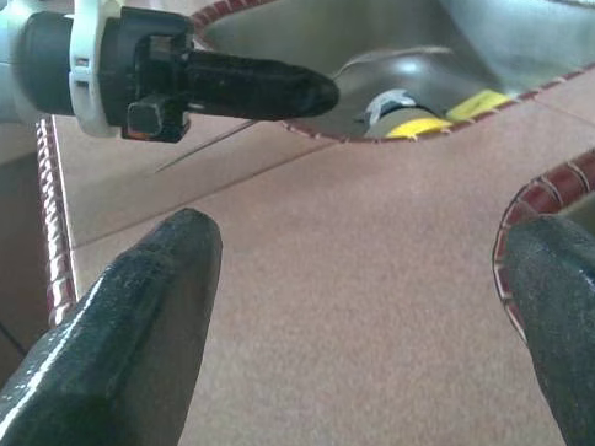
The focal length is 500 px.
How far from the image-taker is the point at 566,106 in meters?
0.282

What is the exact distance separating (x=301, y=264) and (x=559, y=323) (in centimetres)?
15.1

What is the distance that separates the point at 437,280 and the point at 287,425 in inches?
3.22

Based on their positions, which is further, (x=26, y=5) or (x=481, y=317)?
(x=26, y=5)

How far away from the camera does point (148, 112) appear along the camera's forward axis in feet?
0.722

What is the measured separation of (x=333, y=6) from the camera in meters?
0.632

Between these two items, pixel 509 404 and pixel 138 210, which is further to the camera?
pixel 138 210

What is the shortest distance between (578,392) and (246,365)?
0.437 ft

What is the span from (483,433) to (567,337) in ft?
0.299

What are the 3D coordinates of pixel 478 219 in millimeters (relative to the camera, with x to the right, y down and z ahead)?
(84, -2, 222)

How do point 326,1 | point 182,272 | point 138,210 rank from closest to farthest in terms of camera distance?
point 182,272 → point 138,210 → point 326,1

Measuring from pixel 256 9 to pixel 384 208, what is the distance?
0.449 meters

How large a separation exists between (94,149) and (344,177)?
0.614 feet

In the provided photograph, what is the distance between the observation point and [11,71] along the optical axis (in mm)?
231

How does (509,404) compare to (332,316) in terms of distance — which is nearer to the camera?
(509,404)

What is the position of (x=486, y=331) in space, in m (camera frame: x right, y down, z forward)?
(0.069, 0.039, 0.176)

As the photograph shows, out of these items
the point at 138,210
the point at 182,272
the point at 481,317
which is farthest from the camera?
the point at 138,210

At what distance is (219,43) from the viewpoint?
1.926 ft

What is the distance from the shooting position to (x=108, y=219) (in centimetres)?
27.9

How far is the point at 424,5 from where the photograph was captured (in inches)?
24.55

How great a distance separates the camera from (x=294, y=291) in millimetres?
210

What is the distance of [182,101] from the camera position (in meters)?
0.231

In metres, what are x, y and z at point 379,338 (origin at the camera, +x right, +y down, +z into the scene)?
(0.031, 0.043, 0.184)
